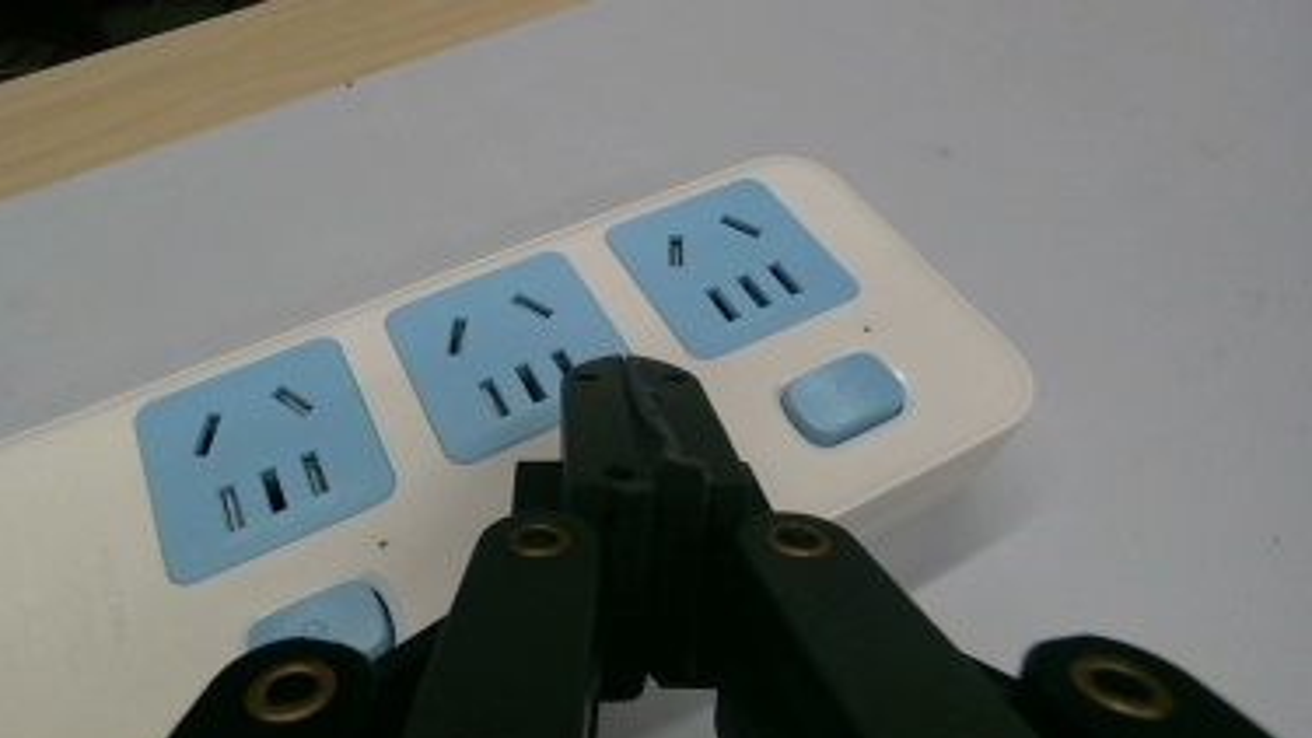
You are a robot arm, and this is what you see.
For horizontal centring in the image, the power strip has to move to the right.
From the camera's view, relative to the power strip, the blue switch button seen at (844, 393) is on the right.
